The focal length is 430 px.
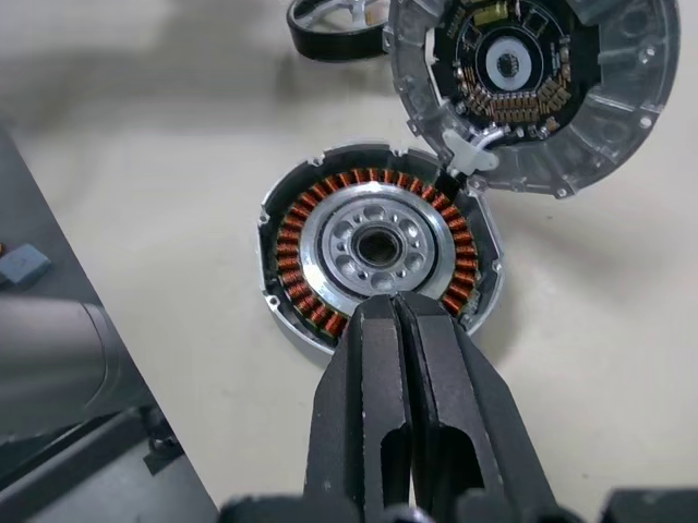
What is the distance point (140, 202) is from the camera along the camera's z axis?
19.3cm

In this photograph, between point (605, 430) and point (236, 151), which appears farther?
point (236, 151)

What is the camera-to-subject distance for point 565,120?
131 millimetres

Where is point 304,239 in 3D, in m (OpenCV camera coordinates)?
(-0.016, -0.008, 0.164)

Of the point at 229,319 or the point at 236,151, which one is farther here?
the point at 236,151

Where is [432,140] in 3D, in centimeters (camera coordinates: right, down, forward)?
(3.3, -4.7, 16.8)

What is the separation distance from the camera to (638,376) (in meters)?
0.162

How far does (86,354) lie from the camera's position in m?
0.325

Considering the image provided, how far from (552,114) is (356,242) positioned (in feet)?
0.254

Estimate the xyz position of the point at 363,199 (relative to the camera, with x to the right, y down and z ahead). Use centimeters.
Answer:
(0.7, -2.4, 17.0)

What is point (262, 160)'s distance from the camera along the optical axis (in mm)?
205

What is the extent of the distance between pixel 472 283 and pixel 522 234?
4.7cm

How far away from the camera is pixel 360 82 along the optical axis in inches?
9.11

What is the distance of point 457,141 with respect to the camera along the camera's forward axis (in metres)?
0.157

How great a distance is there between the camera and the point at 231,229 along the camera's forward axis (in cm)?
18.8

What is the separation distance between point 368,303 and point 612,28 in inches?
3.64

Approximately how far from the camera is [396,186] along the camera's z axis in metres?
0.174

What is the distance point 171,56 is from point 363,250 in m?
0.167

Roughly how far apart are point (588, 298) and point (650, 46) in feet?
0.330

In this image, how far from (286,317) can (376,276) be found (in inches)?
1.40

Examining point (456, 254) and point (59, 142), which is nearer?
point (456, 254)
